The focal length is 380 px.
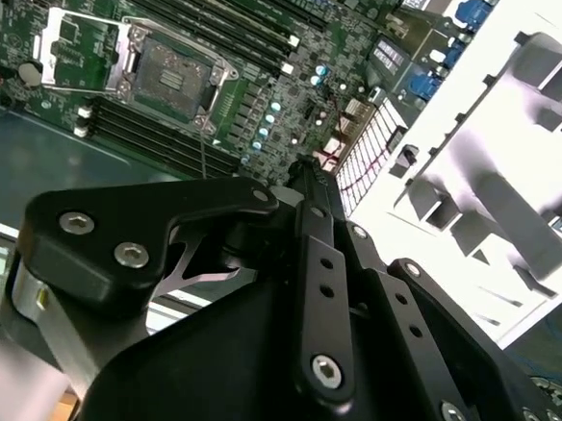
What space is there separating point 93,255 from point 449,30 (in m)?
0.214

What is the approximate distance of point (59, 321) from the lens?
7.2 centimetres

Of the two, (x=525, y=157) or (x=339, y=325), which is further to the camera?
(x=525, y=157)

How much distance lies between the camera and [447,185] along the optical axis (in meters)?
0.390

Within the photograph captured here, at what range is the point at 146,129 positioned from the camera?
1.175ft

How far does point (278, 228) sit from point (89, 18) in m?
0.302

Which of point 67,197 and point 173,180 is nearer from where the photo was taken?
point 67,197

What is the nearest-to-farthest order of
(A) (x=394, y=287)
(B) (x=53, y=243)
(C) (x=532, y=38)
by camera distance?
(B) (x=53, y=243), (A) (x=394, y=287), (C) (x=532, y=38)

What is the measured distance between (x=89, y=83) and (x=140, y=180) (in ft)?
0.317

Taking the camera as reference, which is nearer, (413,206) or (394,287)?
(394,287)

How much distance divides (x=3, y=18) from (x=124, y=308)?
363mm

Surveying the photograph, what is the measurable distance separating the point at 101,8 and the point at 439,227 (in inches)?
14.12

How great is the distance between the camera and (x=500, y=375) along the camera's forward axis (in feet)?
0.284

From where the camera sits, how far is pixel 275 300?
0.087 metres

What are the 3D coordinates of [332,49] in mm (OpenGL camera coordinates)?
(43, 134, -315)

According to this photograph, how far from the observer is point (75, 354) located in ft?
0.228

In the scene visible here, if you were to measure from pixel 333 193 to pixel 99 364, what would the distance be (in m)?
0.106

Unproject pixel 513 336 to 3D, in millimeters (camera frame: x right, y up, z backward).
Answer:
(318, -173, -513)

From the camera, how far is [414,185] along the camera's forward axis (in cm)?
39.5

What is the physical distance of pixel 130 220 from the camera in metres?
0.083

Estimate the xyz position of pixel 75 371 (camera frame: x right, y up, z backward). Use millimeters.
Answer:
(-38, -30, -70)

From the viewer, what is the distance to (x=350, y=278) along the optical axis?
11.1cm

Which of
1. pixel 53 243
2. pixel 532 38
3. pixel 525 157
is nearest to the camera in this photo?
pixel 53 243
